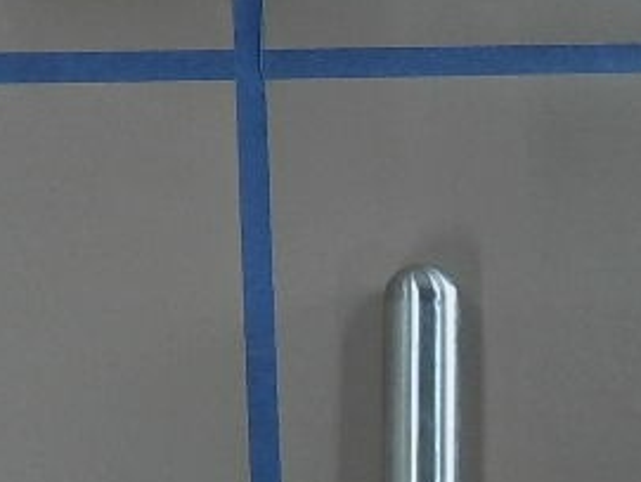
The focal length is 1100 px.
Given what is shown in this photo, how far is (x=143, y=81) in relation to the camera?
35.0 centimetres

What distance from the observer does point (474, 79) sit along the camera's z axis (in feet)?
1.196

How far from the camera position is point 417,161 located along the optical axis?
36.0 cm

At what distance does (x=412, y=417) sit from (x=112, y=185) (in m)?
0.120

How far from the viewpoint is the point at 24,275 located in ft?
1.121

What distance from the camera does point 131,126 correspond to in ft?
1.144

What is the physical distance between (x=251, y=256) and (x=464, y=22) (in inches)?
4.10

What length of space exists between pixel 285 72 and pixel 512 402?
5.14 inches

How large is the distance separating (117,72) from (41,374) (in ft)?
0.323

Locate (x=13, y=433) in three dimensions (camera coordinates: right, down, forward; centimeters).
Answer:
(-9.6, 6.0, 33.9)

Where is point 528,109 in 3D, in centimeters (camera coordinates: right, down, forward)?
(6.8, -4.3, 36.6)

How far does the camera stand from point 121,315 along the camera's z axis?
1.132 feet

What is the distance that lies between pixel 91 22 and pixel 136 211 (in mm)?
61

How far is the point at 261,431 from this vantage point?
1.144 ft

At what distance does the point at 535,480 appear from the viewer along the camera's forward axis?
0.360m

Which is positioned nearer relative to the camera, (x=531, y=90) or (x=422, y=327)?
(x=422, y=327)

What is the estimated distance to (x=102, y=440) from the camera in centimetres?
34.2

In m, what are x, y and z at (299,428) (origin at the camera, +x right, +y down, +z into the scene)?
(-0.007, 0.060, 0.350)
